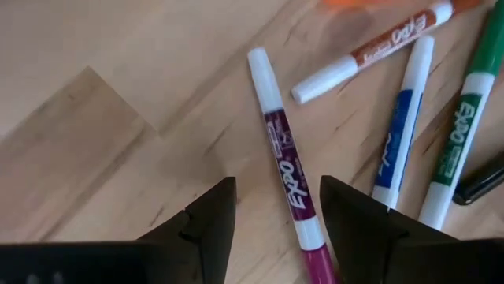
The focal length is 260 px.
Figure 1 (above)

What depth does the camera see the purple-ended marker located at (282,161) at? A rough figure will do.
~4 in
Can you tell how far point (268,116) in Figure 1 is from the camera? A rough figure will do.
~5 in
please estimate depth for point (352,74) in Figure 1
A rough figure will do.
~5 in
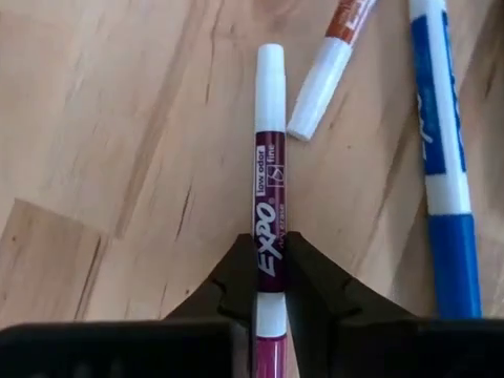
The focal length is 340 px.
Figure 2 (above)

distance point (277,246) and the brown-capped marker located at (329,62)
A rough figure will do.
~2 in
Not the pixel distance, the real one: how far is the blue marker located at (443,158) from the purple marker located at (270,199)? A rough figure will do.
~2 in
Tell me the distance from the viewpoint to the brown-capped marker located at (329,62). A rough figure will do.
~4 in
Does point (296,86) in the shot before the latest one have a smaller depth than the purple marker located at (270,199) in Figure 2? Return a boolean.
false
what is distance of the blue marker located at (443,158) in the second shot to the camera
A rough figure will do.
~3 in
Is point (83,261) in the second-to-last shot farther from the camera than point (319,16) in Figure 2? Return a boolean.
false
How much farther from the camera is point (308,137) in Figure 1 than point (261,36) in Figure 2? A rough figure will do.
1 in
